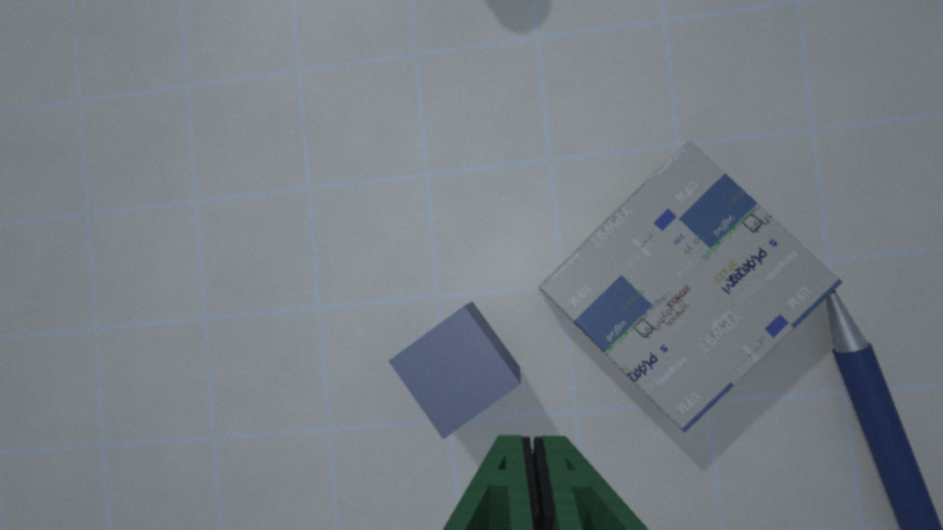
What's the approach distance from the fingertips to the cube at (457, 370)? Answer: 9.7 centimeters.
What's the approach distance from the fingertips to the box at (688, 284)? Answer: 12.0 centimeters.
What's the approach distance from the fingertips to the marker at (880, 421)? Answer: 9.7 centimeters.
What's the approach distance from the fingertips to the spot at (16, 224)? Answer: 17.8 centimeters.
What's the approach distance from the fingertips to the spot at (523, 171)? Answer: 17.0 centimeters.
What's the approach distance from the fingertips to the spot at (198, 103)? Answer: 19.8 centimeters.
